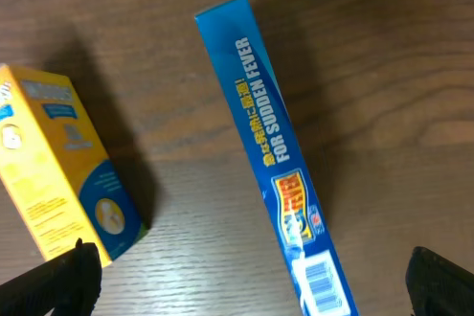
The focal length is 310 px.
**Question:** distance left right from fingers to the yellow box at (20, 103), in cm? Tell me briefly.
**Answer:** Relative to the jaws, the side-to-side position of the yellow box at (20, 103) is 14.4cm left.

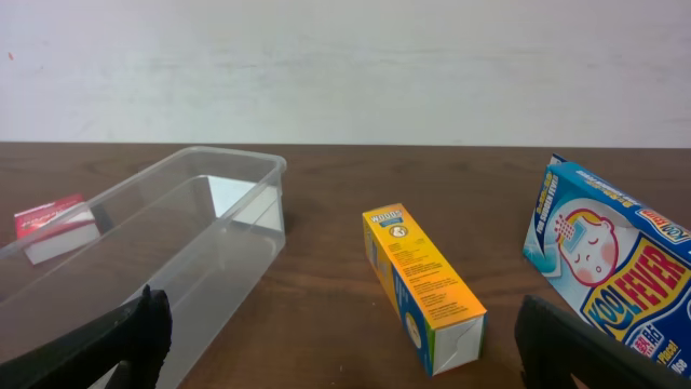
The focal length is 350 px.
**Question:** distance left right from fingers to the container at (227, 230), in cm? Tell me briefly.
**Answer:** Relative to the jaws, the side-to-side position of the container at (227, 230) is 9.1cm left.

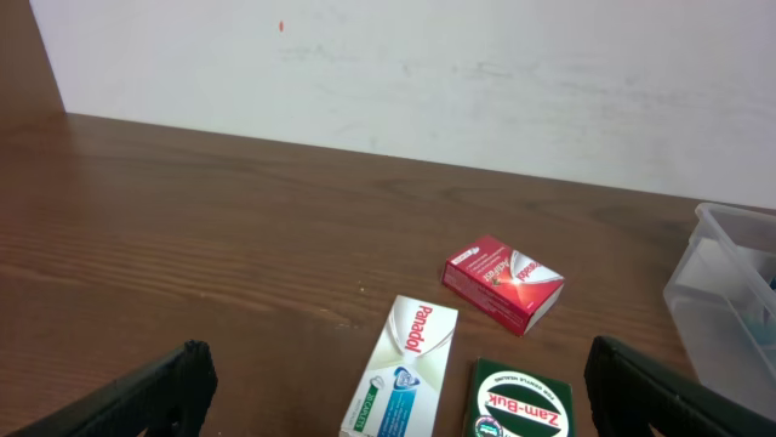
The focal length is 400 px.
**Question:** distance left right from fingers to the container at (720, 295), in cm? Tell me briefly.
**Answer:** Relative to the jaws, the side-to-side position of the container at (720, 295) is 25.4cm right.

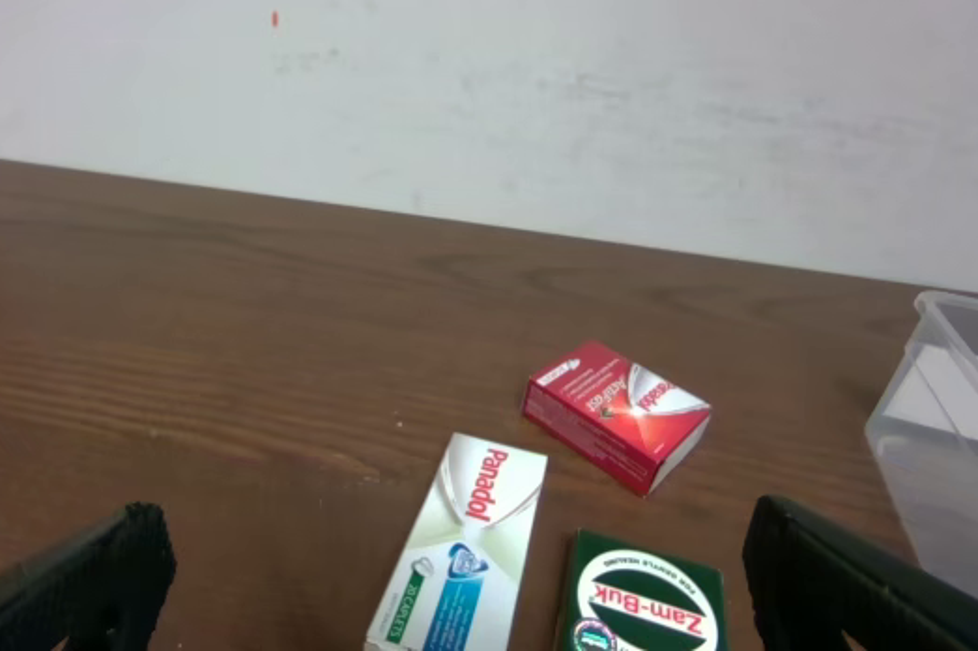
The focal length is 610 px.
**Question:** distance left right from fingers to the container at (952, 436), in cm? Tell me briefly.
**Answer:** Relative to the jaws, the side-to-side position of the container at (952, 436) is 25.4cm right.

